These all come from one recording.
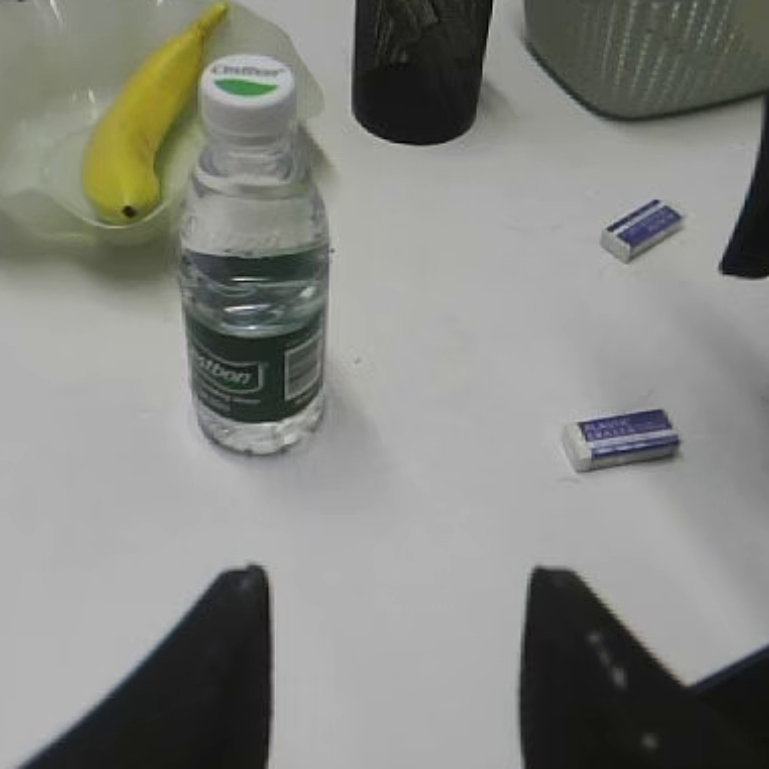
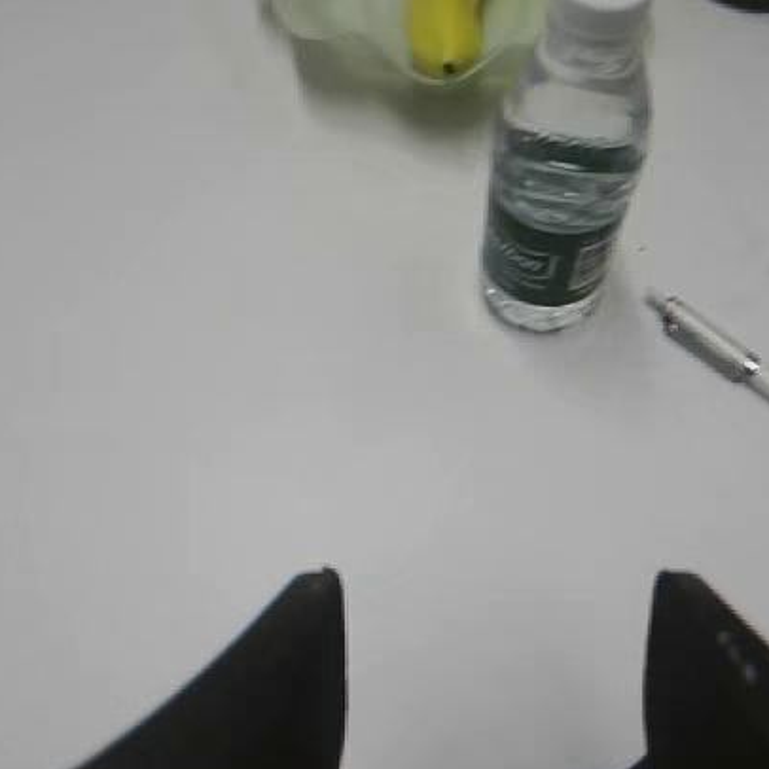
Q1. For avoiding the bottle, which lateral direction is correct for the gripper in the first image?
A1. right

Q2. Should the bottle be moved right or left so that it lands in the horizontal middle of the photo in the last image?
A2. left

